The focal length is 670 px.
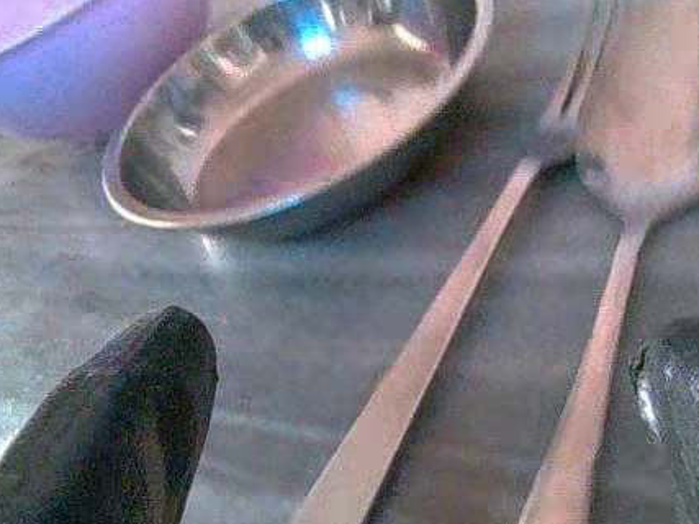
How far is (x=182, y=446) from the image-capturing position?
0.083 meters

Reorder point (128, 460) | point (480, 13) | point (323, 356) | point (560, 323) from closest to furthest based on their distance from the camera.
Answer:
point (128, 460), point (560, 323), point (323, 356), point (480, 13)

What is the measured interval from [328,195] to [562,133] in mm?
66

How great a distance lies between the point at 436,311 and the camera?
16.0cm

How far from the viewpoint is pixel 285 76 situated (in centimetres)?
26.5

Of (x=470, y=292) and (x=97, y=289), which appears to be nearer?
(x=470, y=292)

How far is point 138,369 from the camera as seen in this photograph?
0.251 ft

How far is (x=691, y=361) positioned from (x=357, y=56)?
0.646 ft

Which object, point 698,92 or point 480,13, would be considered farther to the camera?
point 480,13

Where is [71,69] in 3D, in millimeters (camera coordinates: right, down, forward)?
(-110, -76, 271)

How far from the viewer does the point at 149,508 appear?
0.239ft

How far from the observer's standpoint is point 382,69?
0.788 feet

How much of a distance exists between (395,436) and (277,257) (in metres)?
0.080

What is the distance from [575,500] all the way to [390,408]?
1.80 inches

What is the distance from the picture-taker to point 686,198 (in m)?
0.149

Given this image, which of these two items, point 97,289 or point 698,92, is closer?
point 698,92

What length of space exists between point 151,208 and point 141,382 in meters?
0.159

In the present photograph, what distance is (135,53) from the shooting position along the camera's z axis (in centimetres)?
27.9

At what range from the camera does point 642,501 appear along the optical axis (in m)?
0.111

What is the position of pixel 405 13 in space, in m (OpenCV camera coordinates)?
(0.021, -0.092, 0.249)

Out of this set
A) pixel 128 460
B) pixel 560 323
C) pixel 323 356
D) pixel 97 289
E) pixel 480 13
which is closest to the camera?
pixel 128 460

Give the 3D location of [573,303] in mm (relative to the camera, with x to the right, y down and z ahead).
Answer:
(50, 9, 145)

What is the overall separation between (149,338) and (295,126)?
17.0 centimetres
